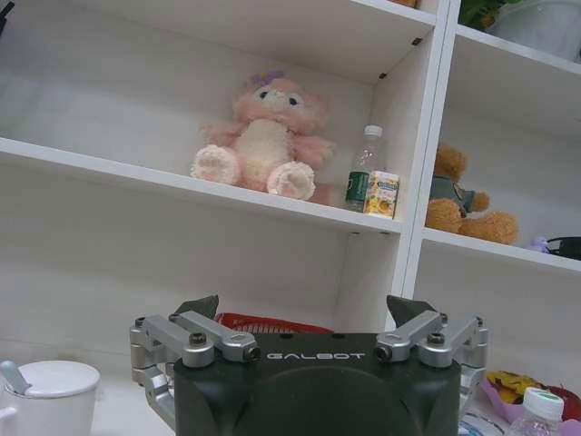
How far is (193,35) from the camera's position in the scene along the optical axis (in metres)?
0.736

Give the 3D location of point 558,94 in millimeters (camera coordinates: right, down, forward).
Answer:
(544, -251, 701)

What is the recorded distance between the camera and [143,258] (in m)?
0.718

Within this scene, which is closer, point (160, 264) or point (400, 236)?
point (400, 236)

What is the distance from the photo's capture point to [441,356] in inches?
4.74

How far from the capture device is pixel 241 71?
760mm

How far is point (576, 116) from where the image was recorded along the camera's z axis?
76.8 cm

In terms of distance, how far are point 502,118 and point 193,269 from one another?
795 millimetres

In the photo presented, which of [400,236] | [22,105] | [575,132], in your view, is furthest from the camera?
[575,132]

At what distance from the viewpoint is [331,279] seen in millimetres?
783

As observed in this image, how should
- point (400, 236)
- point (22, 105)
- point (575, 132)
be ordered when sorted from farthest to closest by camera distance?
point (575, 132) → point (22, 105) → point (400, 236)

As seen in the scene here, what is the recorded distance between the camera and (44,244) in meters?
0.687

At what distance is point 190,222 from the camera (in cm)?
73.5

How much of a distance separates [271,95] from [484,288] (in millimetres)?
668

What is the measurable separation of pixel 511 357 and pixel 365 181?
613 mm

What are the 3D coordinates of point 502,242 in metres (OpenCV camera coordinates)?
(0.387, 0.040, 0.630)

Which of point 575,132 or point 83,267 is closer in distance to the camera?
point 83,267

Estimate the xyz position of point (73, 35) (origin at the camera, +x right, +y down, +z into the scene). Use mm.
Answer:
(-427, -372, 707)

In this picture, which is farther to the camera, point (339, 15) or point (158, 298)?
point (158, 298)

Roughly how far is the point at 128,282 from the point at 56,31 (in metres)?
0.522

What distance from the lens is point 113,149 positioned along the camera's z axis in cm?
71.5

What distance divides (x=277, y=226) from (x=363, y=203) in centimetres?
21.0

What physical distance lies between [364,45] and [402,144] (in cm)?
21.3
